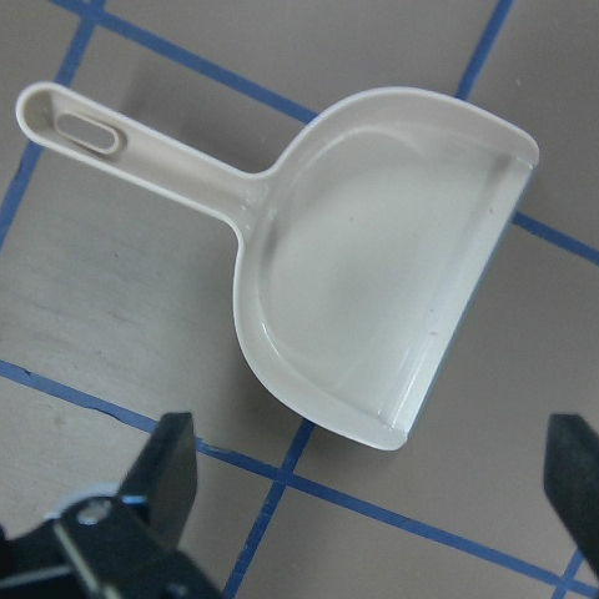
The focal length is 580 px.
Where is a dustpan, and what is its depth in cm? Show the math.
Position in the image: (381, 301)
Edges: (25, 89), (468, 300)
Size in pixels = √((468 - 25)² + (300 - 89)²) = 491 px
True size ≈ 31.0 cm
Distance = focal length × true size / size in pixels = 580 × 31.0 / 491 = 36.6 cm
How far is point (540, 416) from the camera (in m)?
0.400
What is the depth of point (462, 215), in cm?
38.7
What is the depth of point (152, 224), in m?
0.376
